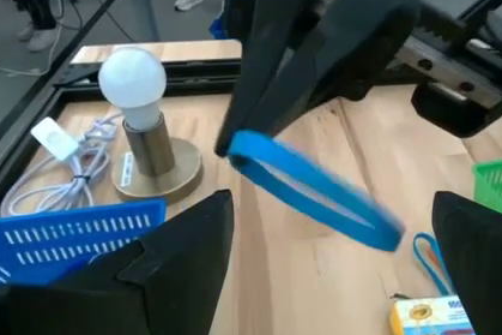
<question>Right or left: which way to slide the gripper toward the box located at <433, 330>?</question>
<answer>right</answer>
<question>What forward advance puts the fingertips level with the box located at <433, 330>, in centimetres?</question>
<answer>11.8 centimetres</answer>
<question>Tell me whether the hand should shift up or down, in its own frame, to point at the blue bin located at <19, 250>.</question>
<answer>down</answer>
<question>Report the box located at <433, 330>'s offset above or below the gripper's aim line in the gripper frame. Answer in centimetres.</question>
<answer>down by 16.5 centimetres</answer>
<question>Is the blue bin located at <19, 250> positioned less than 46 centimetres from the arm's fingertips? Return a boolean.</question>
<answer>true</answer>
